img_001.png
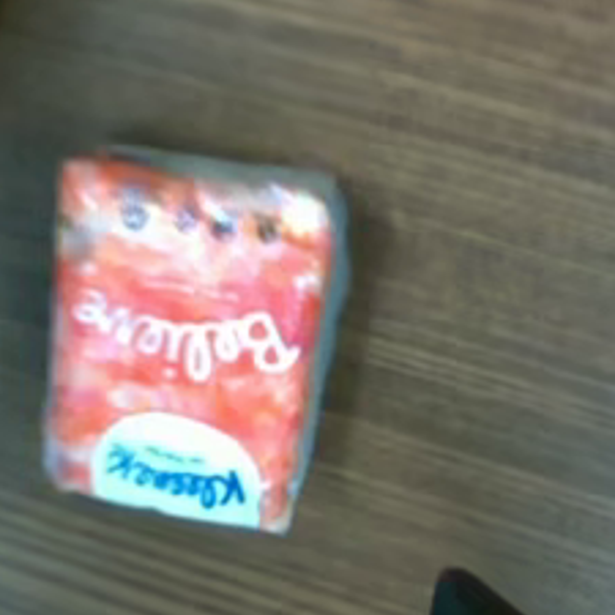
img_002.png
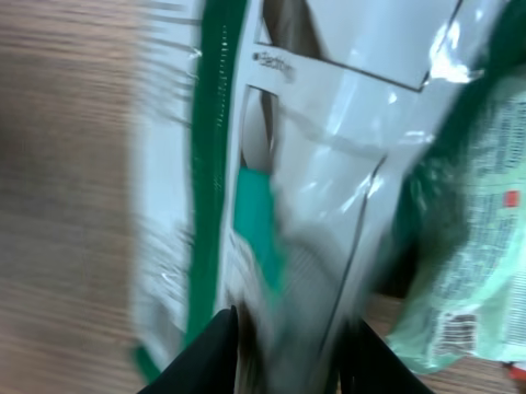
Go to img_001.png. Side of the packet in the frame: left.
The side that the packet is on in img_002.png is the right.
